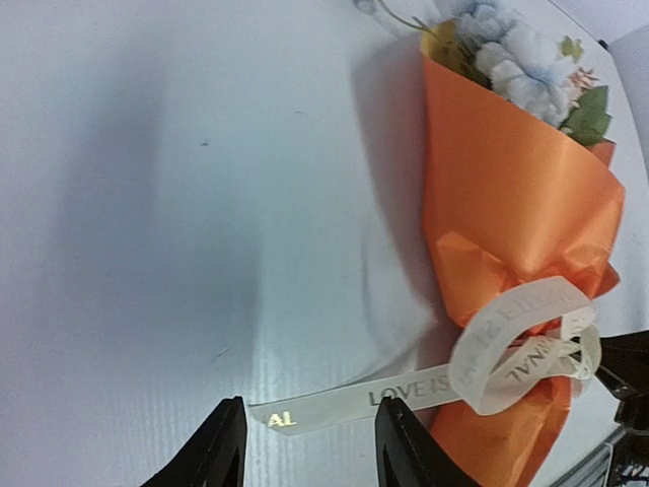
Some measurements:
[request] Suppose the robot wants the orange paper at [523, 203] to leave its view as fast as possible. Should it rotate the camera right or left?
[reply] left
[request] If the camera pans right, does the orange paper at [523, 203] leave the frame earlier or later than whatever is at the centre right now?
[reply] later
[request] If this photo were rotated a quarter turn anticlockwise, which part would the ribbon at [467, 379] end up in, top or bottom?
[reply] top
